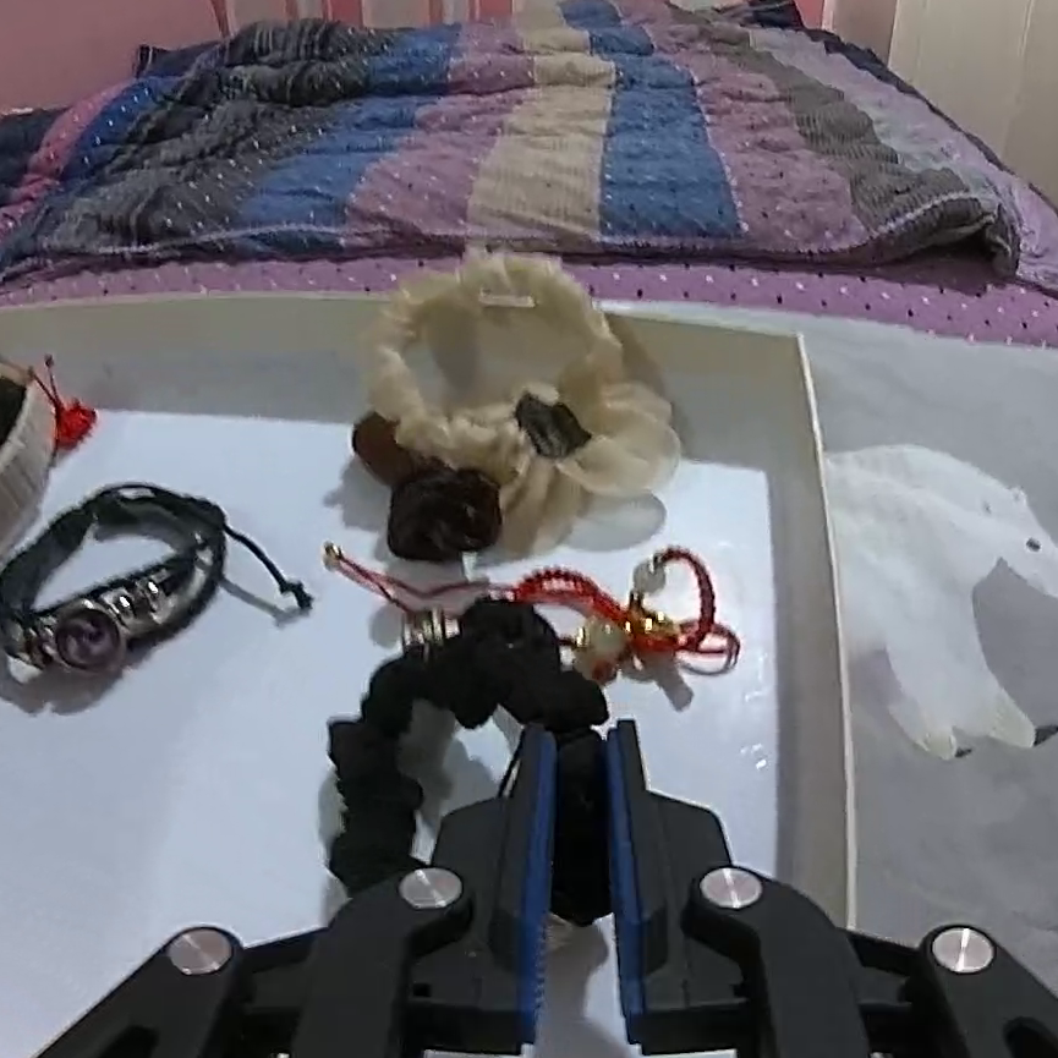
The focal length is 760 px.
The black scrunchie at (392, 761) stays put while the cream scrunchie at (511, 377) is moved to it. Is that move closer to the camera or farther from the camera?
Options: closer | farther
closer
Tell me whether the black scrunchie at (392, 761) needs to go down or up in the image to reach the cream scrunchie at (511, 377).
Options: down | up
up
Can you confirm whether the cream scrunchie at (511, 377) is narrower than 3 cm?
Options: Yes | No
No
